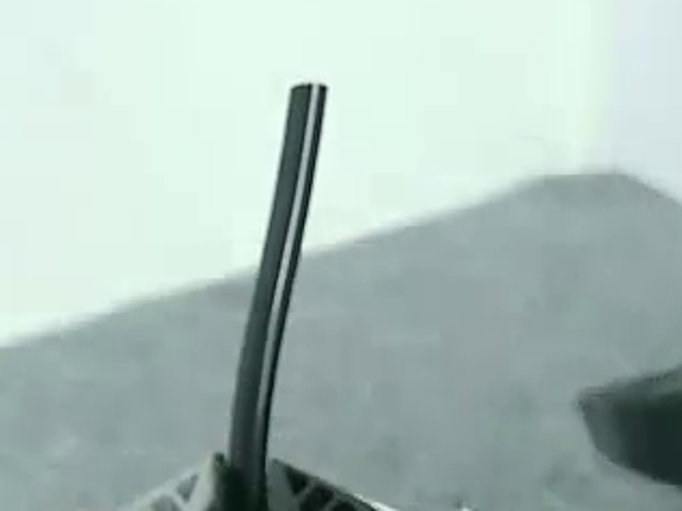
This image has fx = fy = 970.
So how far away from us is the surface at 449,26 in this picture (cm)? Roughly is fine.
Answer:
~64cm.
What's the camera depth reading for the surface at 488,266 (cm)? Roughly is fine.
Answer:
~64cm.
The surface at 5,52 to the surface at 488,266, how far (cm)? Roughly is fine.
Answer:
~32cm.
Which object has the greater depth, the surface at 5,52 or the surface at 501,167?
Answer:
The surface at 501,167.
